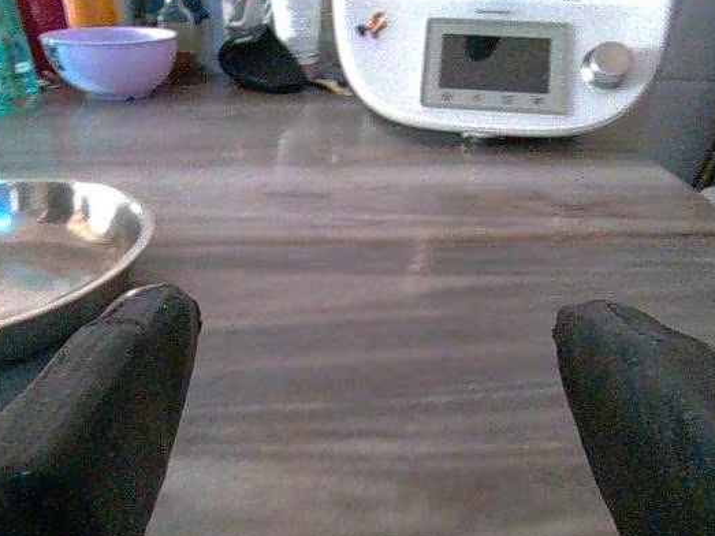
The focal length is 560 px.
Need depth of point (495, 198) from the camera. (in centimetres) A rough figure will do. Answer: About 37 centimetres
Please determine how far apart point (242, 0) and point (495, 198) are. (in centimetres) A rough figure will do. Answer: About 47 centimetres
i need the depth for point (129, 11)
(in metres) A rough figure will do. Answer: About 0.69 metres
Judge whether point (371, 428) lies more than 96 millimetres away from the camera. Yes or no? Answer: Yes
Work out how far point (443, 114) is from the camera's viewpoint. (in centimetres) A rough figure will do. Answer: About 47 centimetres
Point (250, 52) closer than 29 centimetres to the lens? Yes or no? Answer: No
